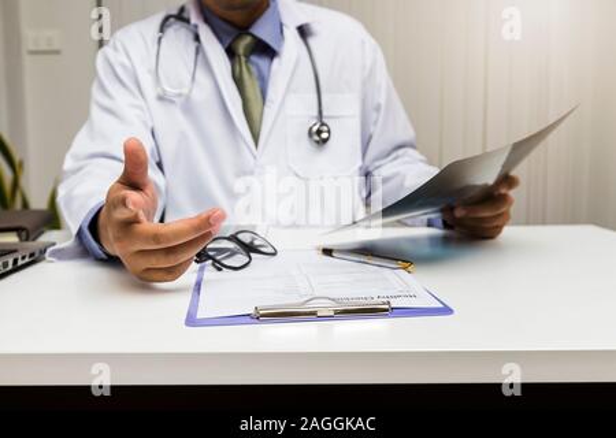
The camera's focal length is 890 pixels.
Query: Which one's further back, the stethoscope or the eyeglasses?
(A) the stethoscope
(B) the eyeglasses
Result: A
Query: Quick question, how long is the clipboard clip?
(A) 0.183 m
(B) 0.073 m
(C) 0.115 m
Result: C
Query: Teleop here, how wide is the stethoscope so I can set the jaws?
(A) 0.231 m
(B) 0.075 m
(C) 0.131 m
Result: A
